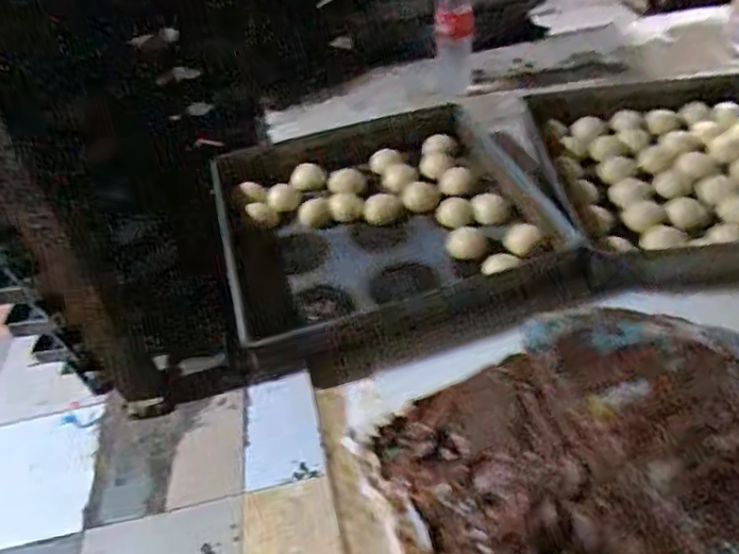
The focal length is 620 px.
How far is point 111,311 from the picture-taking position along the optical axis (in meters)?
1.890

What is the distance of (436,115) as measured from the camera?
1.014 meters

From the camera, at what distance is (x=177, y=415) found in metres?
1.882

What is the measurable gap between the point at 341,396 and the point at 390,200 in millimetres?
369

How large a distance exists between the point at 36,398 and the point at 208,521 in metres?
0.814

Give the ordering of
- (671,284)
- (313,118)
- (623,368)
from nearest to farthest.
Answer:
(623,368) < (671,284) < (313,118)

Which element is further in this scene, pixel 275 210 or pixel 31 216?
pixel 31 216

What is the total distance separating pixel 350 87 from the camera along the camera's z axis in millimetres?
1251

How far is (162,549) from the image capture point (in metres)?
1.635

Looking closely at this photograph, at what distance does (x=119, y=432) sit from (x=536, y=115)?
1.502 metres

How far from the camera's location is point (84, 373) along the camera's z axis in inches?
79.94

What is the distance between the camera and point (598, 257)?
2.366 ft

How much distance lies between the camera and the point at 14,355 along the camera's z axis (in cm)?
203.2

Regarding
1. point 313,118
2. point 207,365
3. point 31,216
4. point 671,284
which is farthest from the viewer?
point 207,365

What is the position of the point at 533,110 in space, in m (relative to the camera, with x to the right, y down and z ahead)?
(0.306, -0.312, 1.124)

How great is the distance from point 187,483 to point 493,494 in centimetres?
135.8

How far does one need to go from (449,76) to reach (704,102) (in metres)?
0.488

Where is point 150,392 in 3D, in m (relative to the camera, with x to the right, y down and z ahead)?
(-0.678, 0.357, 1.951)

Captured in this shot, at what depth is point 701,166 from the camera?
908mm

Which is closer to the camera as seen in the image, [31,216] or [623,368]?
[623,368]

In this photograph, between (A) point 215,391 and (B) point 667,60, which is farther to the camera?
(A) point 215,391

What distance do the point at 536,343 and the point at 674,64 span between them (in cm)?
87.6

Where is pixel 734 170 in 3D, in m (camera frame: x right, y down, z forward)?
(0.536, -0.157, 0.882)
